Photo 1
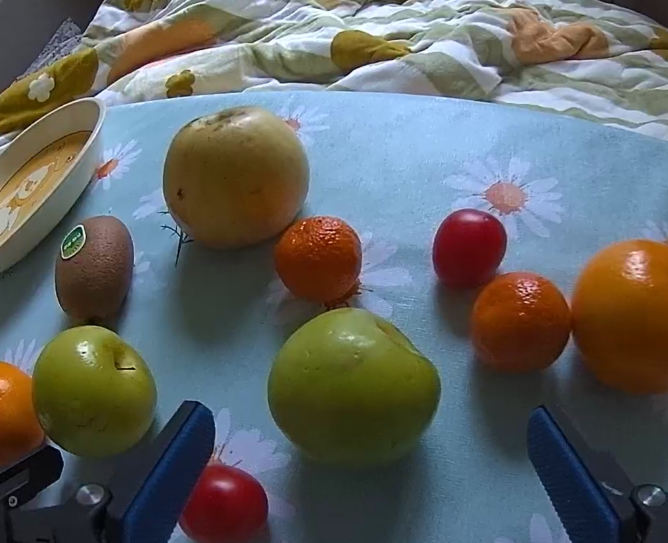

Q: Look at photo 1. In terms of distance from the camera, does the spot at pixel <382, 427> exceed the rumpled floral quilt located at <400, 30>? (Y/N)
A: N
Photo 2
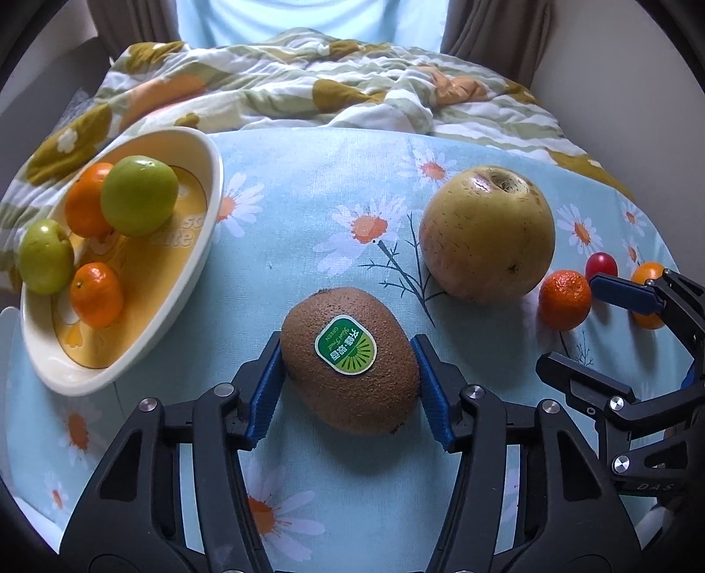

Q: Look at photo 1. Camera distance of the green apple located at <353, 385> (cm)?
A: ~10.9 cm
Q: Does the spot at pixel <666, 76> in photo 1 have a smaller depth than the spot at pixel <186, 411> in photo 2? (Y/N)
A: N
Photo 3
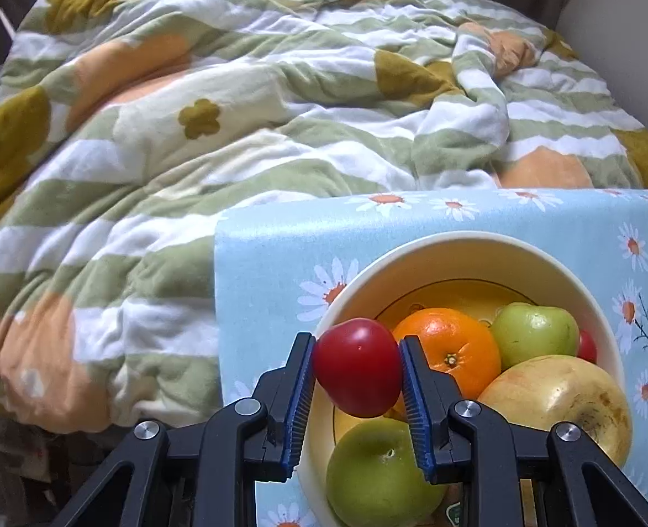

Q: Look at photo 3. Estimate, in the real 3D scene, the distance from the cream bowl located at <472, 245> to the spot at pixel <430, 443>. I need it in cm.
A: ~13.4 cm
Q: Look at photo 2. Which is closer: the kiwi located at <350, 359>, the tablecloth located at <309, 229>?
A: the kiwi
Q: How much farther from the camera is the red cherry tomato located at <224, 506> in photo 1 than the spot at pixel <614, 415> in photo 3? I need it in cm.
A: 4.0 cm
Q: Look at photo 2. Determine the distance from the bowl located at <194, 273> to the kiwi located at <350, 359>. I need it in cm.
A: ~7.6 cm
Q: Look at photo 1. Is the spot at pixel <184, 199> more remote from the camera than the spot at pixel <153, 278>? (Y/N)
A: N
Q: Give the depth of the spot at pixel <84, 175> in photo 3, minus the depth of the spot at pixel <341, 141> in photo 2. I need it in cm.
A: 20.5 cm
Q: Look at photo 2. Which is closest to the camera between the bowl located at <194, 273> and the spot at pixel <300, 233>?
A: the bowl located at <194, 273>
